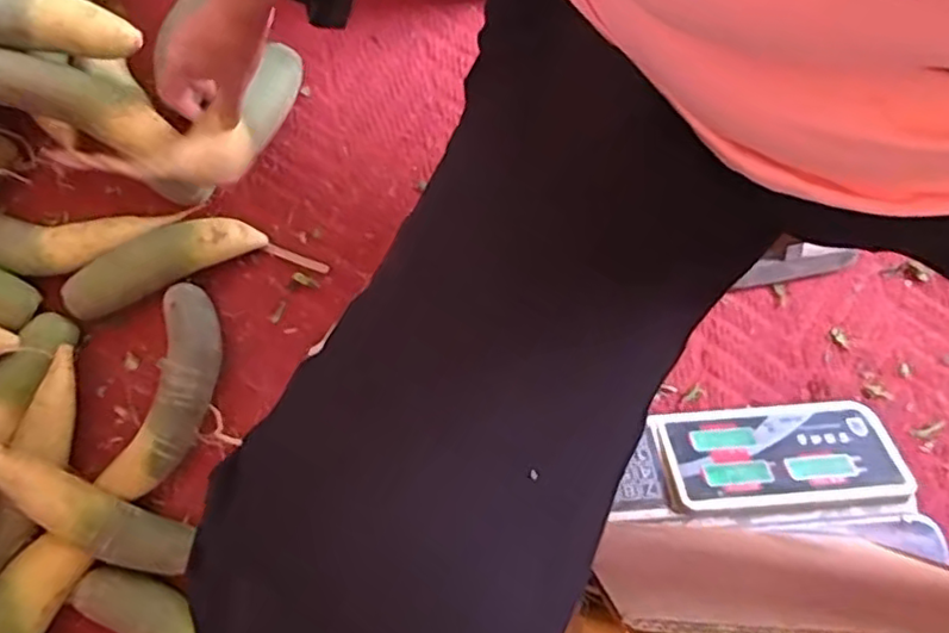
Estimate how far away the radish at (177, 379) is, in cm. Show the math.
Edges: (205, 292), (128, 501)
True size ≈ 20.1 cm
Size in pixels = √((205 - 128)² + (501 - 292)²) = 223 px
Focal length ≈ 710 px
Depth = focal length · true size / size in pixels = 710 · 20.1 / 223 = 64.0 cm
